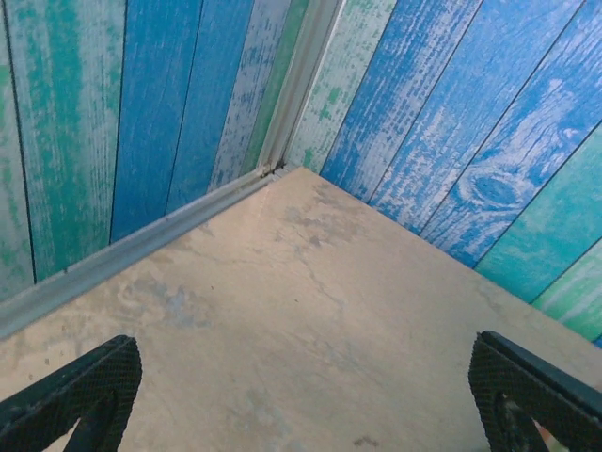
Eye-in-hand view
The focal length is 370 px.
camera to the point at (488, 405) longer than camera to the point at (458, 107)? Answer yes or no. No.
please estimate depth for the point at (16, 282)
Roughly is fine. Somewhere near 12 inches.
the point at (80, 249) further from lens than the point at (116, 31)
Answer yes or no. Yes.
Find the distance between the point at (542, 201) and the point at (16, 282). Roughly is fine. Roughly 24 inches.
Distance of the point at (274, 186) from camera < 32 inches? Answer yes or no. Yes.
